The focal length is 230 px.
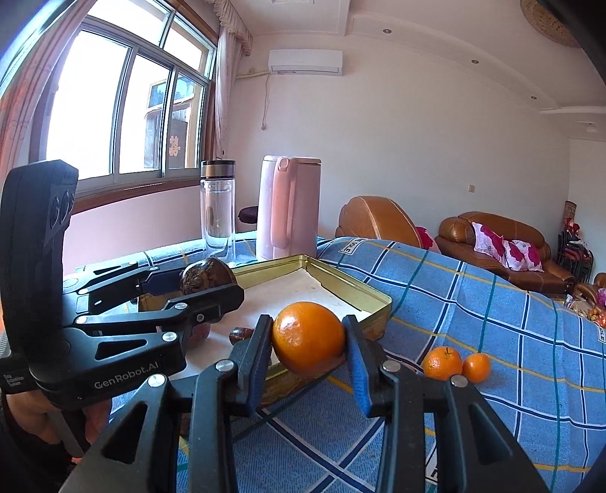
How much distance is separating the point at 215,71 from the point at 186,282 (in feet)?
8.331

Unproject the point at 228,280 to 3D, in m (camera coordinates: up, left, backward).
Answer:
(-0.013, 0.053, -0.154)

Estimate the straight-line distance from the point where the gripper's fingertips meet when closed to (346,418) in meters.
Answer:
0.119

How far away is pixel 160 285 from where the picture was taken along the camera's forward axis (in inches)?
5.79

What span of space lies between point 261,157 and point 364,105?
1277 millimetres

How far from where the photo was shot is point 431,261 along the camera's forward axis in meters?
0.411

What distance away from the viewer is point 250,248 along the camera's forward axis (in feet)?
1.791

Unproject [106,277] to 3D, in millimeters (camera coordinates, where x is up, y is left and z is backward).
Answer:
(-12, 149, -127)

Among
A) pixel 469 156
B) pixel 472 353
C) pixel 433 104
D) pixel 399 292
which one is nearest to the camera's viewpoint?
pixel 472 353

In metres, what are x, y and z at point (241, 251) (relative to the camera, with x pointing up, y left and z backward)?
(0.022, 0.148, -0.528)

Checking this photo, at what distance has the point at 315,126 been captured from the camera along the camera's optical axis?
2.183 meters

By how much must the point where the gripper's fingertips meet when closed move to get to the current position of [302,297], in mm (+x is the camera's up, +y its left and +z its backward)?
(-20, 7, -229)

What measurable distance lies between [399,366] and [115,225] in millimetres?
1452

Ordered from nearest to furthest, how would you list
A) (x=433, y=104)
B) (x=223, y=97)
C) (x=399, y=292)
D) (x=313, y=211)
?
(x=399, y=292) → (x=313, y=211) → (x=223, y=97) → (x=433, y=104)

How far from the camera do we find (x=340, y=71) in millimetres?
1843

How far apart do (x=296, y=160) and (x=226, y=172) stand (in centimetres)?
12.4

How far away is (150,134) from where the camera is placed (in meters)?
1.234

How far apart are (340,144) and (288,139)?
0.558m

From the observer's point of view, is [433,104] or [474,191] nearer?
[433,104]

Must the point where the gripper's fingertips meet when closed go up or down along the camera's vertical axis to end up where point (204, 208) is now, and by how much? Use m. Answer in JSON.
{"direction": "up", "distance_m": 0.129}

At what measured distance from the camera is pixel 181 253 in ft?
1.466

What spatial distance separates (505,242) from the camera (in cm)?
182.0

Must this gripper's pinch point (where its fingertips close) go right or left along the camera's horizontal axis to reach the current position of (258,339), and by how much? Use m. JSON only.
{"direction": "left", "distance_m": 0.021}

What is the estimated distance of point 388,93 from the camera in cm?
195.3

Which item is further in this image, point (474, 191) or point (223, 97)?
point (474, 191)

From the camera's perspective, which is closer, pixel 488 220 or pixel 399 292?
pixel 399 292

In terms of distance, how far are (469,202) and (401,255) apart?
105.36 inches
